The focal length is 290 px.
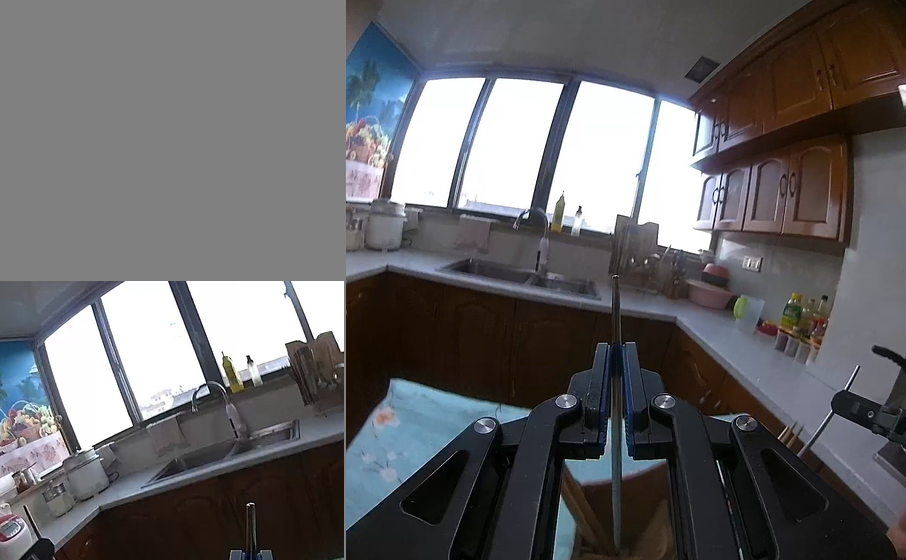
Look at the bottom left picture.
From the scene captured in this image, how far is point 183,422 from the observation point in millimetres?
1812

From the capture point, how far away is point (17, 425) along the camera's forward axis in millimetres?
1977

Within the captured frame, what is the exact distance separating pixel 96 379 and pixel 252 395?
1.246 metres

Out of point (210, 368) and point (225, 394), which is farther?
point (210, 368)

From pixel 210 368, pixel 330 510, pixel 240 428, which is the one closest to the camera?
pixel 330 510

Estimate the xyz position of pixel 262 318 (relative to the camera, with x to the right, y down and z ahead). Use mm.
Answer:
(523, -668, 1688)

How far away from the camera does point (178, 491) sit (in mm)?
1278

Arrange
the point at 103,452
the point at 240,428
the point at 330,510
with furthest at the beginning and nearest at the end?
the point at 103,452
the point at 240,428
the point at 330,510

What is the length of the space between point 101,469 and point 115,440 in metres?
0.278

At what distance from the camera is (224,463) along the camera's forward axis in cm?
120.9

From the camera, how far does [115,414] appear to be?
7.253 ft

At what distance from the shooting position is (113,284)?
204.0 centimetres

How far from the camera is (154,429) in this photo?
1871mm

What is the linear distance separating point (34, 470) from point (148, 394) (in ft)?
3.308

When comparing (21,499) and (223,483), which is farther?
(21,499)

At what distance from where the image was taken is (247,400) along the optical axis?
5.364 feet

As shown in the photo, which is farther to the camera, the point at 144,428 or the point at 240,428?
the point at 144,428

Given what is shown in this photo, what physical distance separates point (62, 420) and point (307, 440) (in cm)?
201.0

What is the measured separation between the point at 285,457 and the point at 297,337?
92.3cm

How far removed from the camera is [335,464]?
979 millimetres

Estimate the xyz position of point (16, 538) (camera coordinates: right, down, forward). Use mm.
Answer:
(-733, 463, 1089)

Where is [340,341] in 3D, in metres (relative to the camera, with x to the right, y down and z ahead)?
(0.960, -0.530, 1.480)

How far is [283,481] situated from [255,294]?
123.3cm
